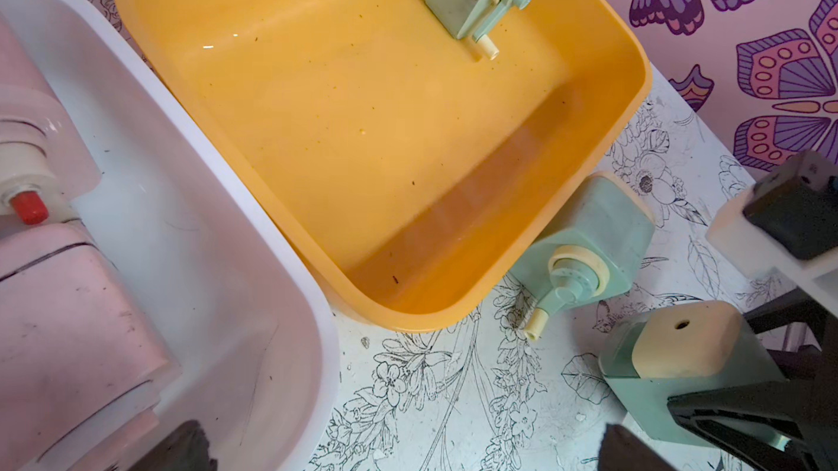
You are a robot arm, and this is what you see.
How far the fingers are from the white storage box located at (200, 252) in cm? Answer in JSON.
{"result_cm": 17.4}

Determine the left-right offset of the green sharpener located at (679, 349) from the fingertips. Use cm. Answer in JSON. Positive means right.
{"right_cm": 16.4}

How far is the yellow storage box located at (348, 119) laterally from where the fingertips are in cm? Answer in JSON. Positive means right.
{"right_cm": -4.1}

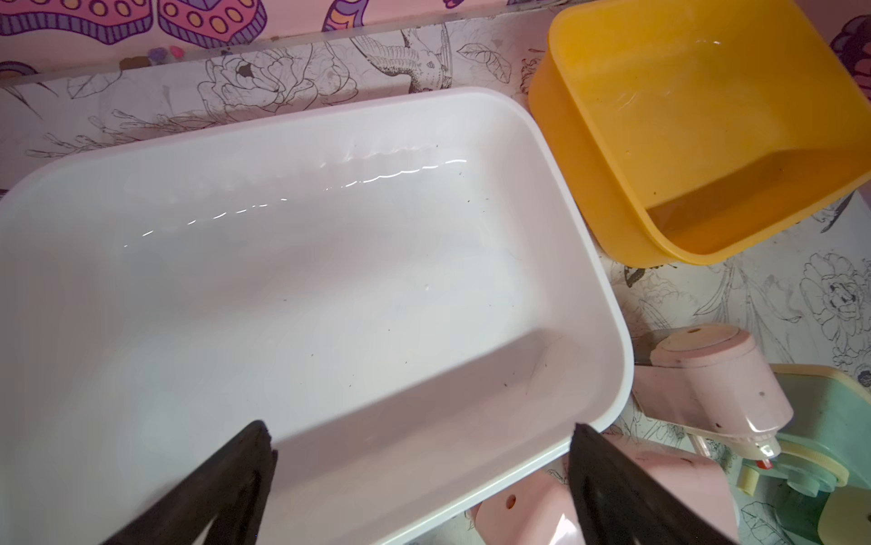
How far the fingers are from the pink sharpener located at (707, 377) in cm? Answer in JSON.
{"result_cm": 22.7}

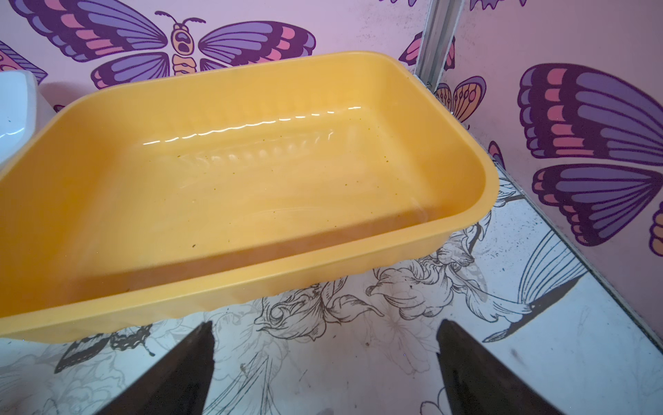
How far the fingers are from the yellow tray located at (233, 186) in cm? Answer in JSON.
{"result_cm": 19.7}

